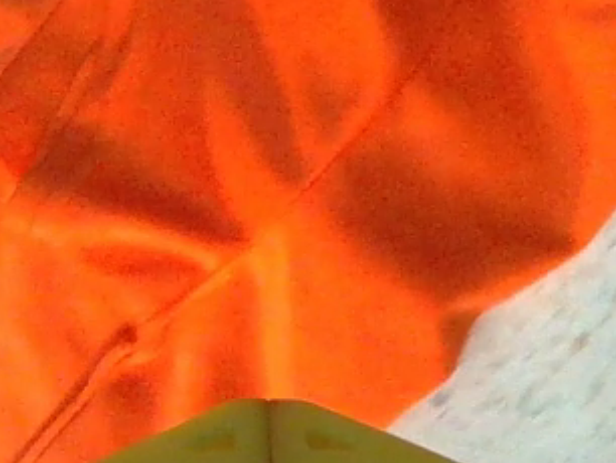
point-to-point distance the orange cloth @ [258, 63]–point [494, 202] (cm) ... 7.8
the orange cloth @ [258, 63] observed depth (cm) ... 23.0
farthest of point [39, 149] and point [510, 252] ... point [39, 149]
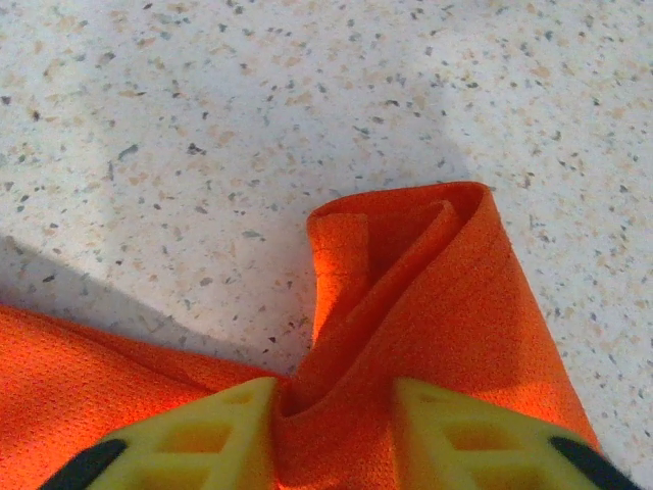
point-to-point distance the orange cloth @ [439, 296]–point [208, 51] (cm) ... 9.7
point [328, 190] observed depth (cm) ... 12.0
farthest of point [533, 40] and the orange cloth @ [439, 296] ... point [533, 40]
